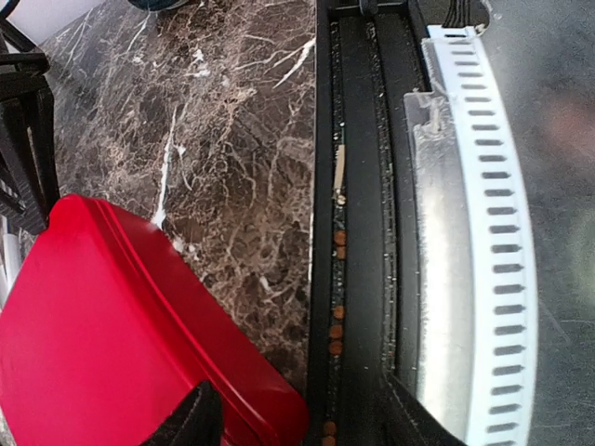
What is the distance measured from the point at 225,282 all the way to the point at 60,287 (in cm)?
9.7

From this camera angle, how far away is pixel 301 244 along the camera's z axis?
0.181 meters

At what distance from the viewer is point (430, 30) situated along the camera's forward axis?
19.8 centimetres

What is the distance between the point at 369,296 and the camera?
163 millimetres

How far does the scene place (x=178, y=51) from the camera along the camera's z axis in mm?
269

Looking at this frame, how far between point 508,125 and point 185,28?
1.015 feet

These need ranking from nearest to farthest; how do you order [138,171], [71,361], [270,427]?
[270,427] → [71,361] → [138,171]

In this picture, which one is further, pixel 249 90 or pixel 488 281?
pixel 249 90

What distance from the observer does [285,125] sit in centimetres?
20.7

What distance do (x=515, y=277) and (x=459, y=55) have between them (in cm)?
15.6

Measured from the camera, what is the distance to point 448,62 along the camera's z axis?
0.606 ft

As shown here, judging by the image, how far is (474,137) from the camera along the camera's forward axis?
166mm

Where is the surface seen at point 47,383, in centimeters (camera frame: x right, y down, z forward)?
(-13.4, 8.8, 12.6)

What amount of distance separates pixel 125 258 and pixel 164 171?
0.354ft

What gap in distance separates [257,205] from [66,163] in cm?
23.3

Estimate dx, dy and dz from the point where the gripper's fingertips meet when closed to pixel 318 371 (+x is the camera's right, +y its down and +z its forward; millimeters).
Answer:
(13, 25, 67)

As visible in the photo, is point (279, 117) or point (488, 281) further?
point (279, 117)

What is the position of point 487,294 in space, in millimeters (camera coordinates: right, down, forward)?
(104, 36, 142)

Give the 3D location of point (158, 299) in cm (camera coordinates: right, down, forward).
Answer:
(-5.6, 3.3, 12.7)

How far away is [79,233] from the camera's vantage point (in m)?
0.141

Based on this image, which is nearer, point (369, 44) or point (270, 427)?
point (270, 427)

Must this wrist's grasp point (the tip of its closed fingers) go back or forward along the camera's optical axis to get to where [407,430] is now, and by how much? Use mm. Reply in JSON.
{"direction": "back", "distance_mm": 32}

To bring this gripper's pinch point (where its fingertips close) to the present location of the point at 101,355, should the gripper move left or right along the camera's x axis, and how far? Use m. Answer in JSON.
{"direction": "left", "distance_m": 0.087}

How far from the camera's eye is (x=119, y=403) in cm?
10.9

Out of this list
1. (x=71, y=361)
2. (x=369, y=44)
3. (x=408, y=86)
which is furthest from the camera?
(x=369, y=44)

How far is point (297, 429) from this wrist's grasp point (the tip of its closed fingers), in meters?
0.049

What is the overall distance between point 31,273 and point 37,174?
0.200ft
